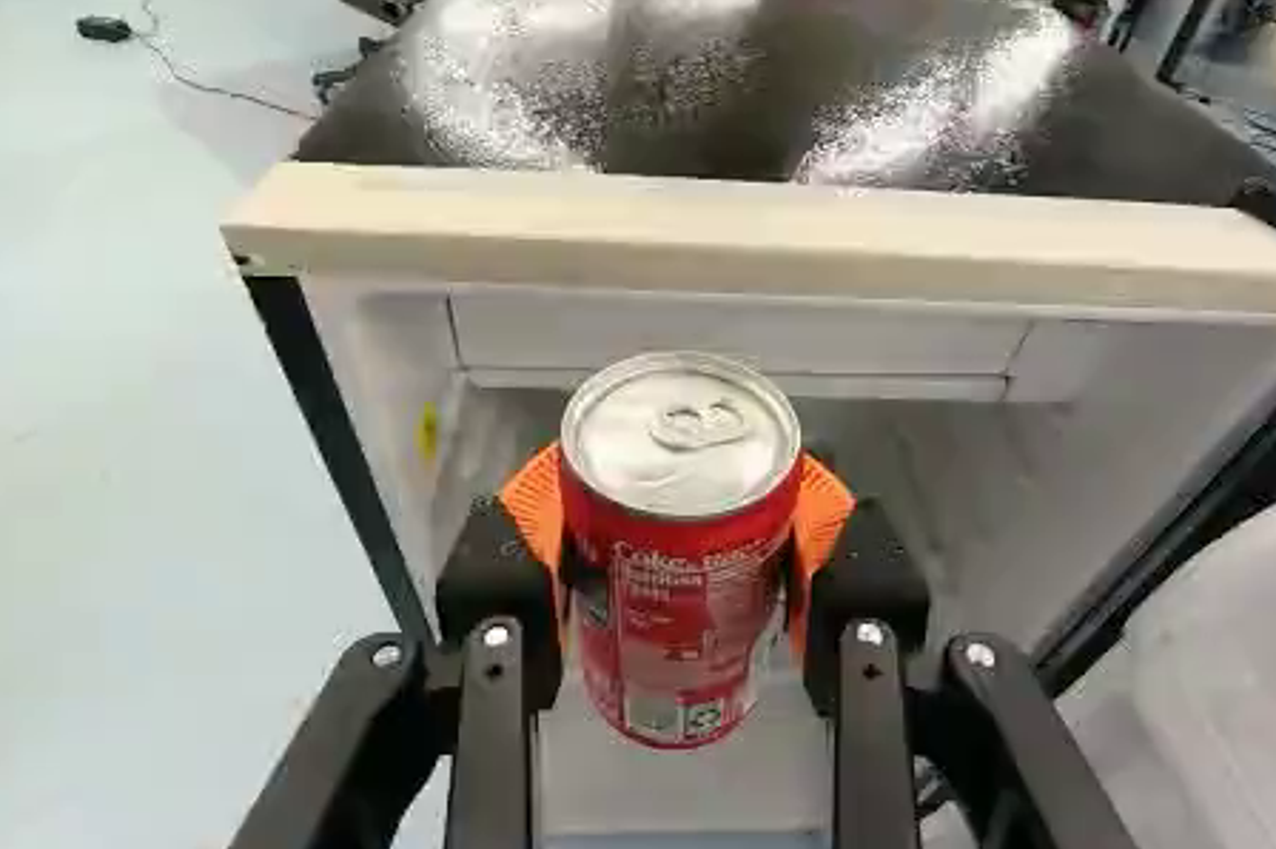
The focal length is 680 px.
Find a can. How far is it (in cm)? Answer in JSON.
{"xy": [682, 445], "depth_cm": 15.6}
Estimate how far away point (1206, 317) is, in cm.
27.9
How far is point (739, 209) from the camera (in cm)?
27.6
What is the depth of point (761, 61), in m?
0.41
